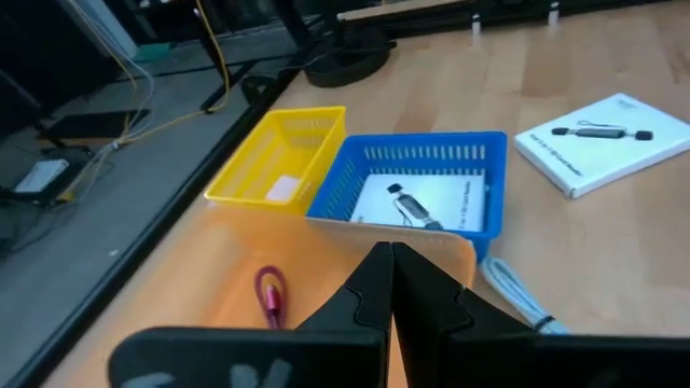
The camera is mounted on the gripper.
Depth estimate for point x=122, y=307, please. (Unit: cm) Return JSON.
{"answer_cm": 36.3}
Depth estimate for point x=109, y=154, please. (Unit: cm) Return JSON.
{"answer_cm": 291.9}
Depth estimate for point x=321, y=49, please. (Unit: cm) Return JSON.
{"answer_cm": 62.8}
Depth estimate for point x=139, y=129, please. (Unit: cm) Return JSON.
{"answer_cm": 310.5}
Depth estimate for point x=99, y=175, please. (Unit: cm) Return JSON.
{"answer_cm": 270.8}
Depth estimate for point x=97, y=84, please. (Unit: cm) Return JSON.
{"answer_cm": 416.9}
